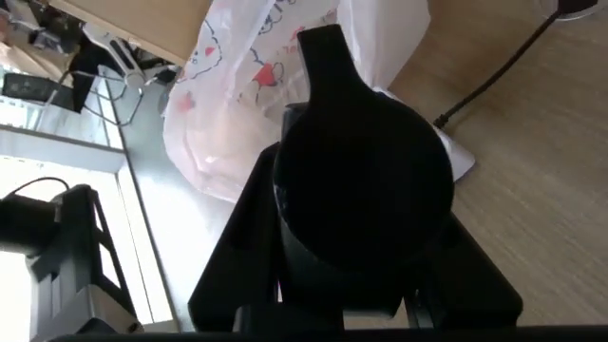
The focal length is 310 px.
The spot at pixel (201, 144) further away than the spot at pixel (160, 262)?
no

So how far away from us is the spot at pixel (243, 32) in this picture? Roughly is fine. Reply in plain English.
Along the camera's viewing axis, the spot at pixel (243, 32) is 33 cm out.

Figure out whether the spot at pixel (450, 61) or the spot at pixel (548, 318) is nearer the camera. Reply in plain English.
Of the spot at pixel (548, 318) and the spot at pixel (450, 61), nearest the camera position is the spot at pixel (548, 318).

How far away does the spot at pixel (523, 36) sit from the point where this was shot? Roughly is fine. Reply in plain English.
The spot at pixel (523, 36) appears at a camera distance of 26 cm.

How much distance separates the camera from the spot at pixel (513, 174)? Roughly is fine. Reply in plain English.
Looking through the camera, the spot at pixel (513, 174) is about 25 cm away.

